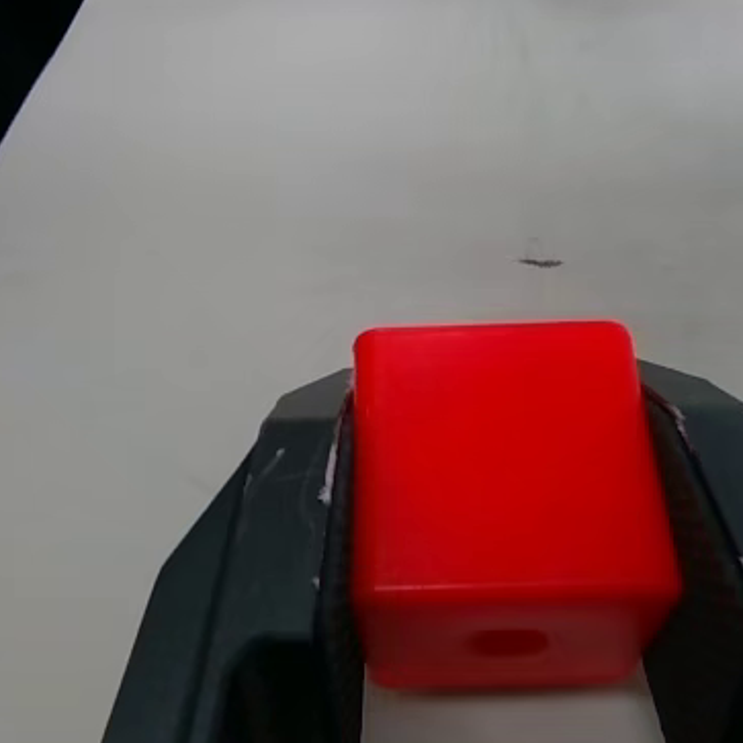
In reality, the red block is three centimetres wide.
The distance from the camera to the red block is seven centimetres.
